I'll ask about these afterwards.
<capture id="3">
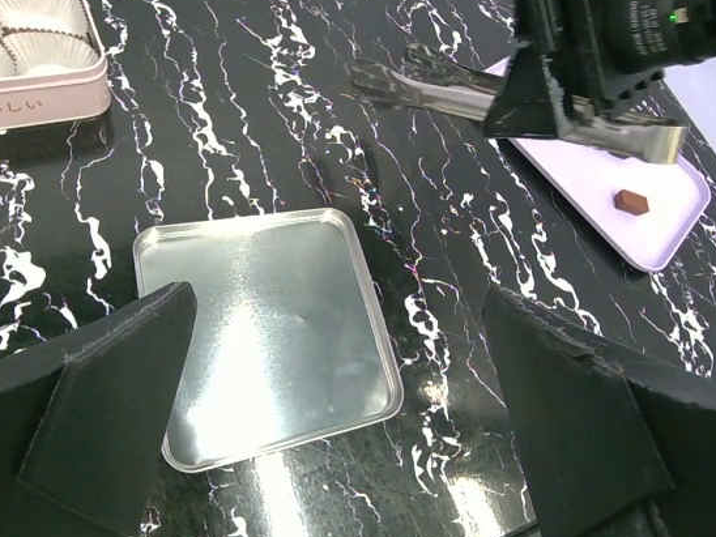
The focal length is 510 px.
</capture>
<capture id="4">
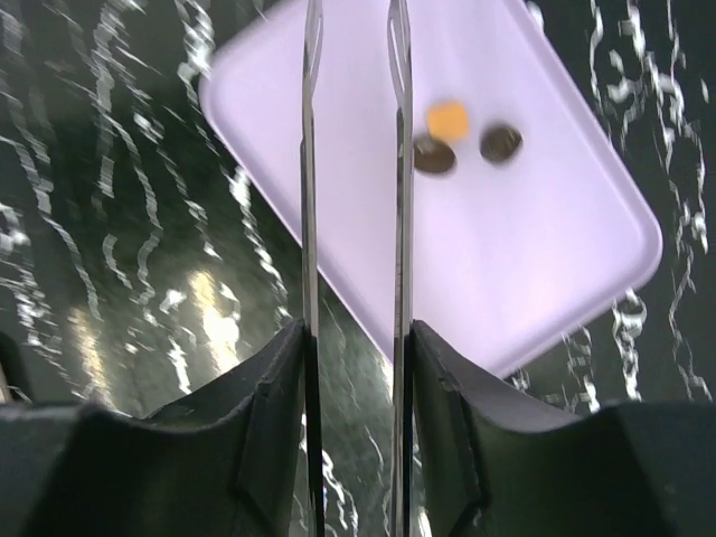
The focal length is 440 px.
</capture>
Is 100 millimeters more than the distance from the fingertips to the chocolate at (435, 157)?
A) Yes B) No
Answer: B) No
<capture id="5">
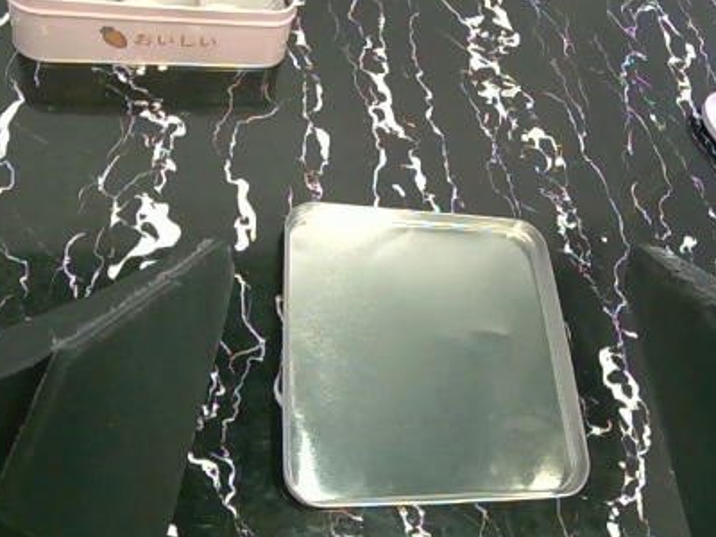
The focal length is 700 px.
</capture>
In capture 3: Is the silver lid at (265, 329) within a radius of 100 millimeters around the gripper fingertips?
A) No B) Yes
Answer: A) No
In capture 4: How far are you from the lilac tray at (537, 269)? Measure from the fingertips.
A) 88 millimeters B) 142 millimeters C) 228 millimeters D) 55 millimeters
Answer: C) 228 millimeters
